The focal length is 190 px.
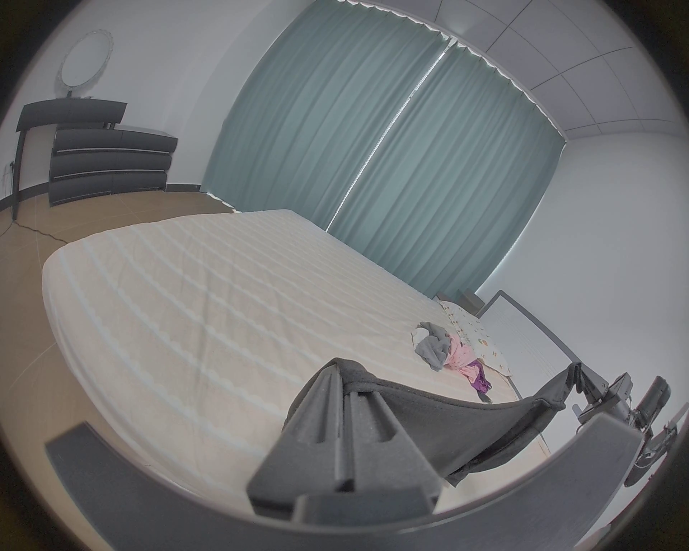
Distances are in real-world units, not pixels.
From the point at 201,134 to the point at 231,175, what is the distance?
58.1cm

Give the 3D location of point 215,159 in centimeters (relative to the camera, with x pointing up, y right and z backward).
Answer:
(130.8, -145.0, -161.5)

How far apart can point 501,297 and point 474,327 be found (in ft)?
1.765

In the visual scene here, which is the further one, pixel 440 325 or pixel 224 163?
pixel 224 163

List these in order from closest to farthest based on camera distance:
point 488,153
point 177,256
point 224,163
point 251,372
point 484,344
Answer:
point 251,372
point 177,256
point 484,344
point 488,153
point 224,163

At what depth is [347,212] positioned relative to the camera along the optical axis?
1.657m

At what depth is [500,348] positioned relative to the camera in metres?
1.101

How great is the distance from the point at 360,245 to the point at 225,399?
5.359 ft

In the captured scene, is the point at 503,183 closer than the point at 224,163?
Yes

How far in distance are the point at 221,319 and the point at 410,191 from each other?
1.677 metres

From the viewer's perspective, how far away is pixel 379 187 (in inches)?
60.71

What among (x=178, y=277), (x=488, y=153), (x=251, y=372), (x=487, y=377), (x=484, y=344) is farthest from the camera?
(x=488, y=153)

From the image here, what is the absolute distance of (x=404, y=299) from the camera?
112.1cm

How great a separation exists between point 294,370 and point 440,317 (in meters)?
1.179

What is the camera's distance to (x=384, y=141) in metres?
1.385

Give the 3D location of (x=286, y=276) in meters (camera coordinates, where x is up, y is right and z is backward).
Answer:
(-0.006, -0.196, -0.619)

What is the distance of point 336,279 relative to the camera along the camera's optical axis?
82.4cm

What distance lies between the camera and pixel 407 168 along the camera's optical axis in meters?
1.449

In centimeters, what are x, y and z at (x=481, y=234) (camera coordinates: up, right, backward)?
(40.4, 136.8, -156.0)

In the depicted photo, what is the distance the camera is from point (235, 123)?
145.2 cm

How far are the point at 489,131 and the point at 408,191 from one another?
1.062 m

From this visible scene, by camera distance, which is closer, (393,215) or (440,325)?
(440,325)

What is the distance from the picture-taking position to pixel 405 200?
155.2 cm
